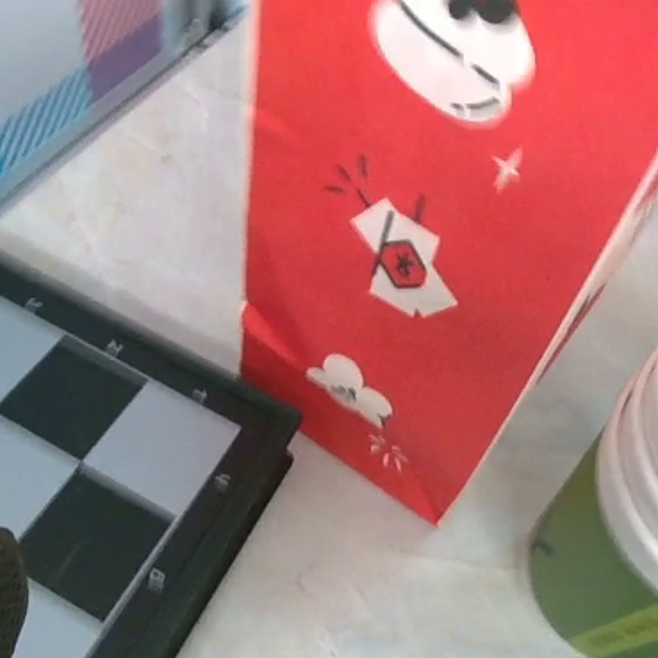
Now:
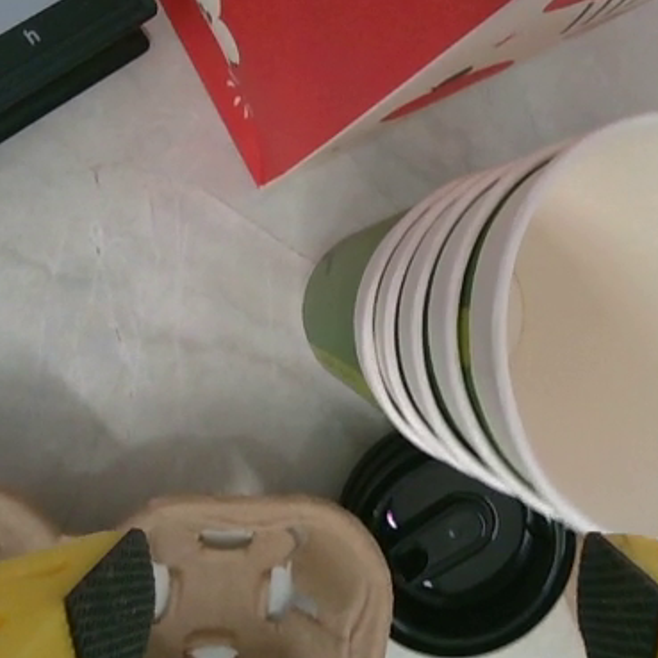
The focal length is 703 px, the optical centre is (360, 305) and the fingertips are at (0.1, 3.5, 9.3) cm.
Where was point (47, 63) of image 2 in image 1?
[240, 496]
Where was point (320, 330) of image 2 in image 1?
[572, 614]
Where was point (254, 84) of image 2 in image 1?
[410, 424]
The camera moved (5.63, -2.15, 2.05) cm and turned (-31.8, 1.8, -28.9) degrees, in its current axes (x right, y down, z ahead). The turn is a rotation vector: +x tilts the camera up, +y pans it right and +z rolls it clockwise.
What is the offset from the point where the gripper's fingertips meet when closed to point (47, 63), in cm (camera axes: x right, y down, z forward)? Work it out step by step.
Match in image 1: (240, 496)
Lens distortion: small
Corrected for the turn = (240, 496) rotated by (31.8, -1.8, 28.9) degrees = (234, 19)
Disparity in x = 234 − 47 = 187 px
Pixels from centre = 234 − 360 = -126 px
Depth = (focal length × move right − pixels from centre × move ahead) ÷ disparity = (703 × 5.63 − (-126) × 2.05) ÷ 187 = (3957.89 − (-258.3)) ÷ 187 = 4216.19 ÷ 187 = 22.5 cm
Right of the camera ≈ -10.2 cm
Down from the camera ≈ -7.9 cm
Offset = (right, down, depth) − fingertips = (-10.2, -7.9, 22.5) − (0.1, 3.5, 9.3) = (-10.3, -11.4, 13.2) cm
Would closing now pinch that exact spot? no
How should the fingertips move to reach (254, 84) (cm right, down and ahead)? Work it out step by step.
Match in image 1: (410, 424)
Lens distortion: small
Corrected for the turn = (410, 424) rotated by (31.8, -1.8, 28.9) degrees = (426, 41)
Disparity in x = 426 − 254 = 172 px
Pixels from centre = 426 − 360 = 66 px
Depth = (focal length × move right − pixels from centre × move ahead) ÷ disparity = (703 × 5.63 − 66 × 2.05) ÷ 172 = (3957.89 − 135.3) ÷ 172 = 3822.59 ÷ 172 = 22.2 cm
Right of the camera = (x − centre x) × depth ÷ focal length = (254 − 360) × 22.2 ÷ 703 = -3.3 cm
Down from the camera = (y − centre y) × depth ÷ focal length = (84 − 305) × 22.2 ÷ 703 = -7.0 cm
Offset = (right, down, depth) − fingertips = (-3.3, -7.0, 22.2) − (0.1, 3.5, 9.3) = (-3.4, -10.5, 12.9) cm
Would closing now pinch that exact spot? no
